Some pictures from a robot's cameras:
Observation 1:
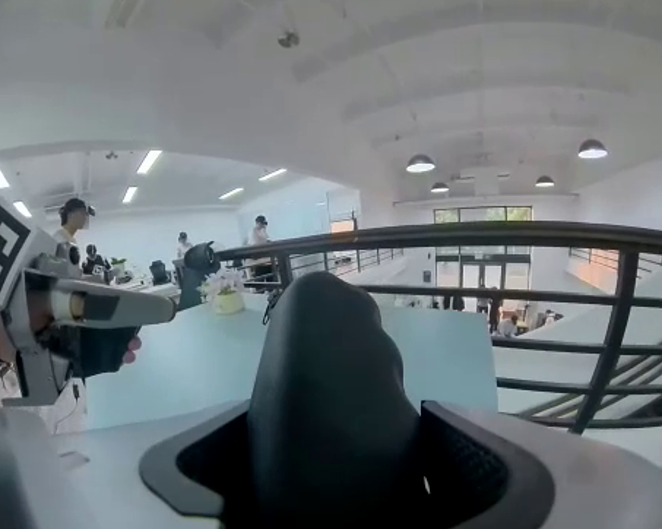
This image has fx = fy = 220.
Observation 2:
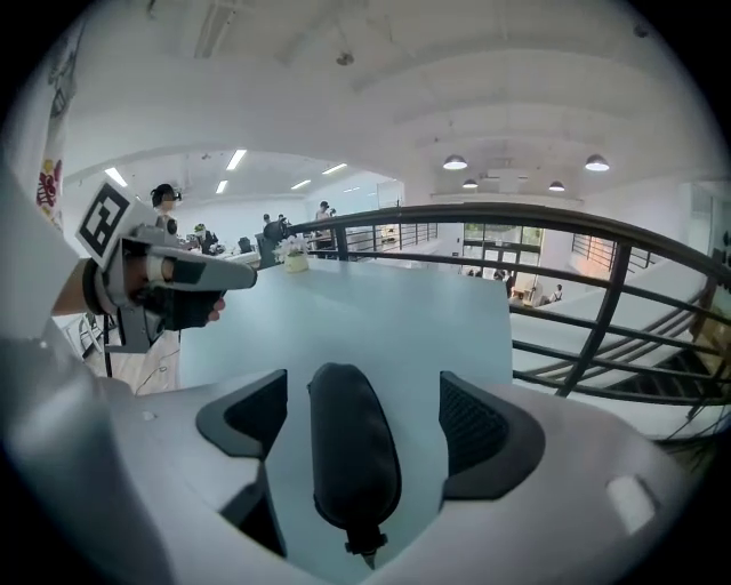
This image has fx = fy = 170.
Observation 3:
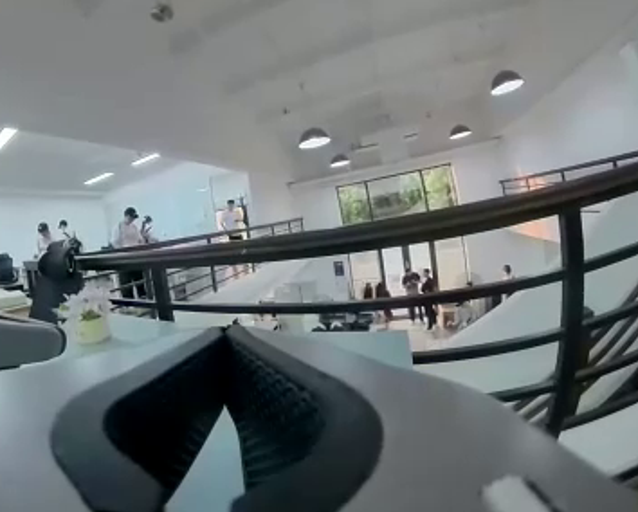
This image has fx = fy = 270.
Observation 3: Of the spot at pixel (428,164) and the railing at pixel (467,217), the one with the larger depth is the spot at pixel (428,164).
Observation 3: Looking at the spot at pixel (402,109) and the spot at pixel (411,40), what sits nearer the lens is the spot at pixel (411,40).
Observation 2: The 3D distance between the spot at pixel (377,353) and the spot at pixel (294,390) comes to fifteen centimetres.
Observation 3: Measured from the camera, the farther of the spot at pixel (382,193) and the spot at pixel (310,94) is the spot at pixel (382,193).
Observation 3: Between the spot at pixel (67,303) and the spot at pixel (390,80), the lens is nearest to the spot at pixel (67,303).
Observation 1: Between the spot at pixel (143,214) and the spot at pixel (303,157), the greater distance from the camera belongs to the spot at pixel (143,214).
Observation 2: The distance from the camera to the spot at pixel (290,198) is five hundred ninety-seven centimetres.
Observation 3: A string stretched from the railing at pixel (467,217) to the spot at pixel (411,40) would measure four hundred fifty-one centimetres.
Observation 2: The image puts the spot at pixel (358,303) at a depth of forty-eight centimetres.
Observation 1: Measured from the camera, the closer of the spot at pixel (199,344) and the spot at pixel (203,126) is the spot at pixel (199,344).
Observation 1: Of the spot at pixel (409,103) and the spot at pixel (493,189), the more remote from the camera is the spot at pixel (493,189).
